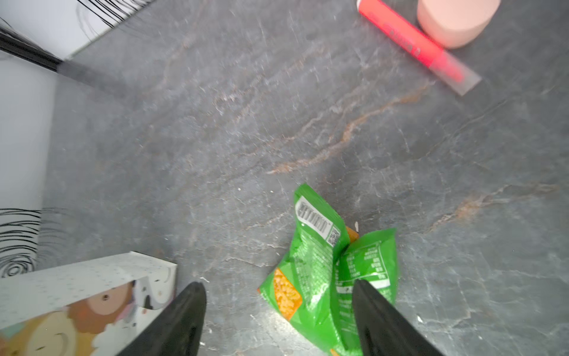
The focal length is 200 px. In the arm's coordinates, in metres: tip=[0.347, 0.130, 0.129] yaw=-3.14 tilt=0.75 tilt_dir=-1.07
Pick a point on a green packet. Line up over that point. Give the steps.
Green packet: at (307, 288)
Where the gripper would land: (309, 265)
Error right in the image ≈ -0.004 m
Error up in the image ≈ -0.016 m
Image right, in the arm's axes = (cos(yaw), sin(yaw)) = (cos(-3.14), sin(-3.14)) = (-1.000, -0.002)
Image up, in the arm's axes = (-sin(yaw), cos(yaw)) = (0.002, -1.000)
Move = error right * image right + error up * image up = -0.004 * (-1.000, -0.002) + (-0.016) * (0.002, -1.000) = (0.004, 0.016) m
New position = tip + move = (0.347, 0.130) + (0.004, 0.016) = (0.351, 0.146) m
Distance to move = sqrt(0.004^2 + 0.016^2) = 0.016 m
Lined up before the move (within 0.02 m)? 0.016 < 0.02, so yes
